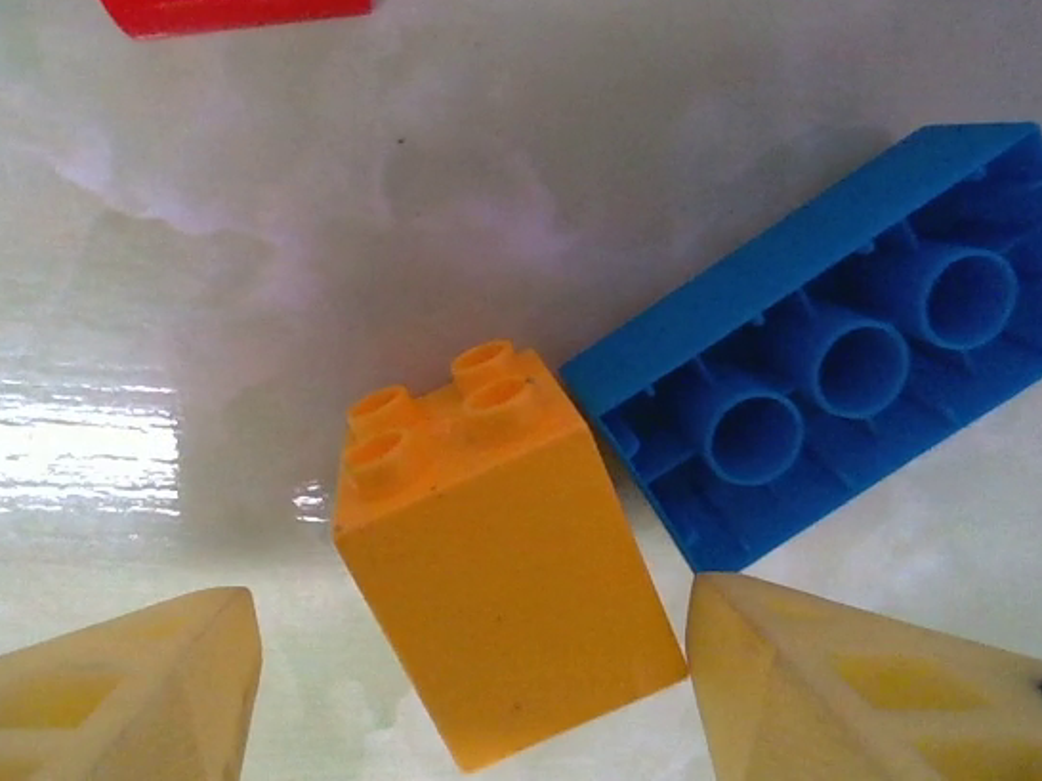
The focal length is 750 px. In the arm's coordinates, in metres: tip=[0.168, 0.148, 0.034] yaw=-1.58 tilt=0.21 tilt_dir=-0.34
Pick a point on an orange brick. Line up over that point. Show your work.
Orange brick: at (500, 631)
Where the gripper would land: (471, 615)
Error right in the image: about 0.003 m
Error up in the image: about 0.001 m
Image right, in the arm's axes = (cos(yaw), sin(yaw)) = (cos(-1.58), sin(-1.58)) = (-0.009, -1.000)
Image up, in the arm's axes = (-sin(yaw), cos(yaw)) = (1.000, -0.009)
Move = error right * image right + error up * image up = 0.003 * (-0.009, -1.000) + 0.001 * (1.000, -0.009) = (0.001, -0.003) m
Target = tip + move = (0.168, 0.148) + (0.001, -0.003) = (0.169, 0.145) m
Distance to move = sqrt(0.001^2 + (-0.003)^2) = 0.003 m
Lined up before moving (within 0.02 m)? 0.003 < 0.02, so yes
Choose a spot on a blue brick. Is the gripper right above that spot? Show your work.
Blue brick: at (825, 344)
Where the gripper would land: (471, 615)
Error right in the image: about 0.046 m
Error up in the image: about 0.031 m
Image right, in the arm's axes = (cos(yaw), sin(yaw)) = (cos(-1.58), sin(-1.58)) = (-0.009, -1.000)
Image up, in the arm's axes = (-sin(yaw), cos(yaw)) = (1.000, -0.009)
Move = error right * image right + error up * image up = 0.046 * (-0.009, -1.000) + 0.031 * (1.000, -0.009) = (0.031, -0.046) m
Target = tip + move = (0.168, 0.148) + (0.031, -0.046) = (0.199, 0.102) m
Distance to move = sqrt(0.031^2 + (-0.046)^2) = 0.055 m
Lined up (within 0.02 m)? 0.055 >= 0.02, so no
